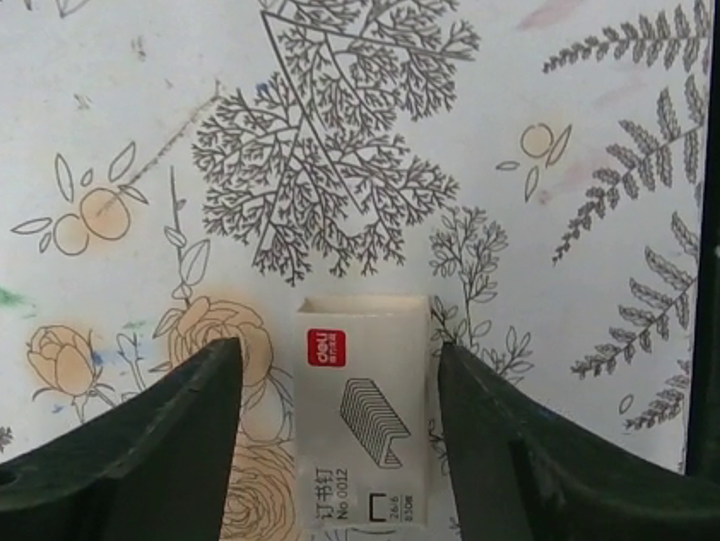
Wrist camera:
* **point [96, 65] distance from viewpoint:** 151 millimeters
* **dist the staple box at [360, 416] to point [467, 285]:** 40 millimeters
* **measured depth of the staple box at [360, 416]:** 149 millimeters
